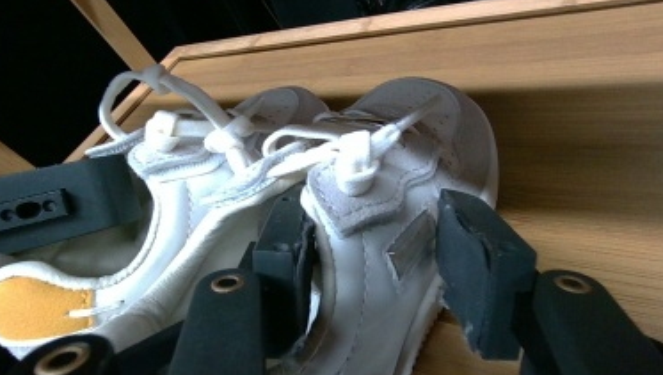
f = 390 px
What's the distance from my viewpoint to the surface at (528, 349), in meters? 0.064 meters from the camera.
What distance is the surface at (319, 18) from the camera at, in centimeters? I'd say 162.6 centimeters.
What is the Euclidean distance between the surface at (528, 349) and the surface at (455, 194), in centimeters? Approximately 4.1 centimeters.
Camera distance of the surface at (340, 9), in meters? I'd say 1.591 meters.
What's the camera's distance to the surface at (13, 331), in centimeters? 9.7 centimeters, roughly.
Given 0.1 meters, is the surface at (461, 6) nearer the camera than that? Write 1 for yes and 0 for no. 0
